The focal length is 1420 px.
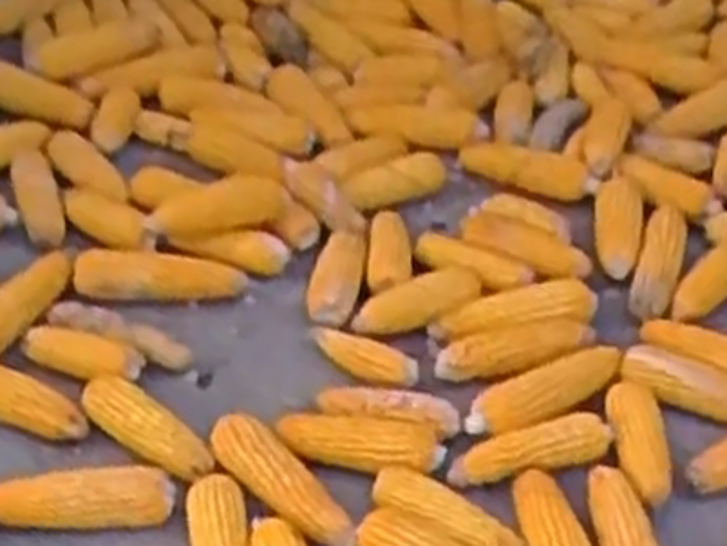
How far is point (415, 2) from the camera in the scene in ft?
7.454

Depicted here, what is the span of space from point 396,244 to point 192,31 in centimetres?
58.4

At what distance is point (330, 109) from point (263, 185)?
0.932ft

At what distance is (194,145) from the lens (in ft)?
6.479

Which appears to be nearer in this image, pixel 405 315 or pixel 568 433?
pixel 568 433

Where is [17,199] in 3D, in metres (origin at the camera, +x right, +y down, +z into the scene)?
(-0.458, -0.096, 1.897)

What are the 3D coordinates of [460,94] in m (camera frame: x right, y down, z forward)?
(0.140, -0.257, 2.069)

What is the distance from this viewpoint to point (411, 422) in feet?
5.135

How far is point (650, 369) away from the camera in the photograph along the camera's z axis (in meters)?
1.657

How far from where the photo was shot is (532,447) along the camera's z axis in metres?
1.563

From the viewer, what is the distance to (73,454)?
1599 millimetres

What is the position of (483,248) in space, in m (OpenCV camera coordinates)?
(0.159, -0.032, 1.873)

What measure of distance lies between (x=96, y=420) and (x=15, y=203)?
423 millimetres

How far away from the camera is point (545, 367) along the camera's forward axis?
1.644m

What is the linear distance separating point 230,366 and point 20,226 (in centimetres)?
37.7

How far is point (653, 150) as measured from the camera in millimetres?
2017

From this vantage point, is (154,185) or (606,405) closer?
(606,405)

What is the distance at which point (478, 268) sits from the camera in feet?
5.970

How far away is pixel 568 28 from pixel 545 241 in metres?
0.465

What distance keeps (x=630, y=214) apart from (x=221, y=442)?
75.5 cm
